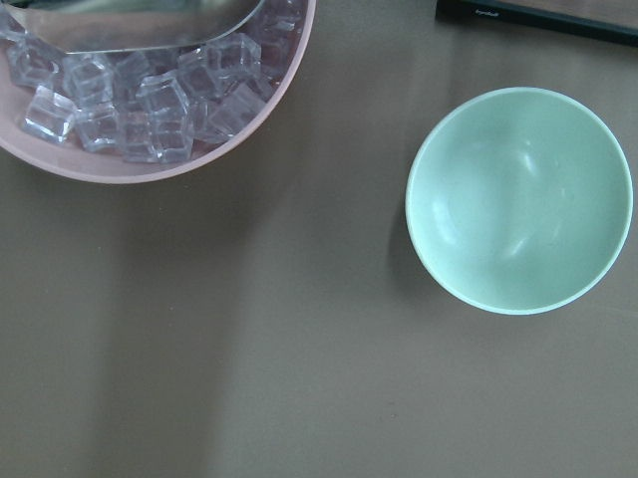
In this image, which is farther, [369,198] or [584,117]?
[369,198]

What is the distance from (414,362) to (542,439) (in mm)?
113

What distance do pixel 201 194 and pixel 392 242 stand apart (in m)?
0.14

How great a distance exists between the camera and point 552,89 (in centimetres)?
32.8

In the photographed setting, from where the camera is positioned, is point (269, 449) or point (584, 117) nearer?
point (584, 117)

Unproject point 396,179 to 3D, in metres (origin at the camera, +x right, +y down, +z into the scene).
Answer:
(0.054, -0.041, 0.330)

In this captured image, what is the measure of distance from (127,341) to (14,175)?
0.465 ft

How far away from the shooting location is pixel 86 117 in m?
0.27

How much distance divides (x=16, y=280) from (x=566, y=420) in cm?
41.3

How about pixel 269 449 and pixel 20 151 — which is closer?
pixel 20 151

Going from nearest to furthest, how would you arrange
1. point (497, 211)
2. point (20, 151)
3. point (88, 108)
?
point (20, 151)
point (88, 108)
point (497, 211)

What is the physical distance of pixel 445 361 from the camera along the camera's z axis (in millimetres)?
337

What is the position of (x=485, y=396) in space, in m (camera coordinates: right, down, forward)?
(0.122, 0.117, 0.338)

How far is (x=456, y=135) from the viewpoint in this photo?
29.5 centimetres

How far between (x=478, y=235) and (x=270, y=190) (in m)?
0.15

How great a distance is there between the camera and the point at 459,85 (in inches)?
12.89

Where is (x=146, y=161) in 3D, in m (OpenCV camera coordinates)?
(-0.105, -0.046, 0.277)

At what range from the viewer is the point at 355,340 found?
33.5cm

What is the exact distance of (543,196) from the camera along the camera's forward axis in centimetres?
31.8

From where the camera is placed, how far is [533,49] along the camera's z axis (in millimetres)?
327

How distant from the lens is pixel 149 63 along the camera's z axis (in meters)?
0.26

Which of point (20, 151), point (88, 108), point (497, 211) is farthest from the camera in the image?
point (497, 211)

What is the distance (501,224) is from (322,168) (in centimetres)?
13.3
